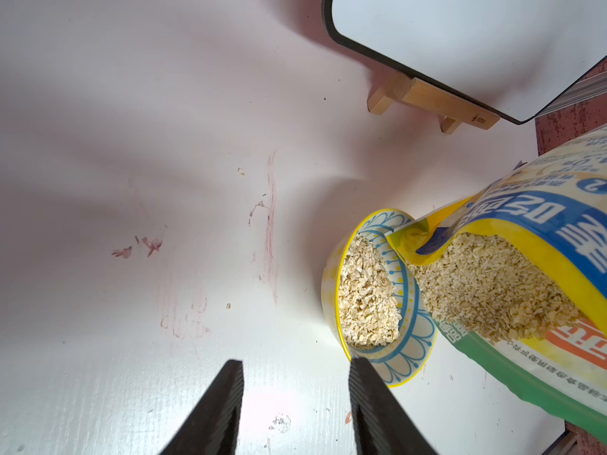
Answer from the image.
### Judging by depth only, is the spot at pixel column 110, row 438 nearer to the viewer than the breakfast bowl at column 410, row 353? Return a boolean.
true

